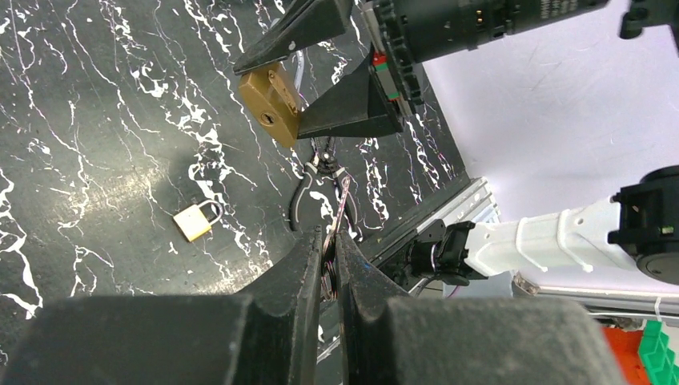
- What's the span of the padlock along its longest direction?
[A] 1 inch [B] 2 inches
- [B]
